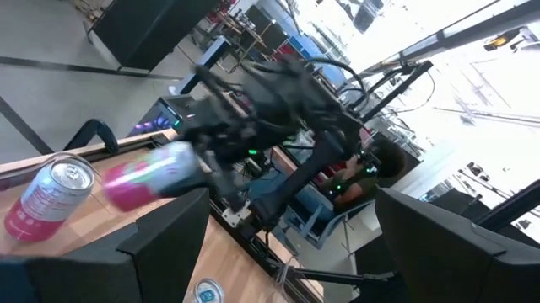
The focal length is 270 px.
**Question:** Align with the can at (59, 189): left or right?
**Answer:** Left

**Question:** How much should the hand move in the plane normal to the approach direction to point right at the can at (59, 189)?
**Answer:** Left by 28.9 cm, down by 11.0 cm

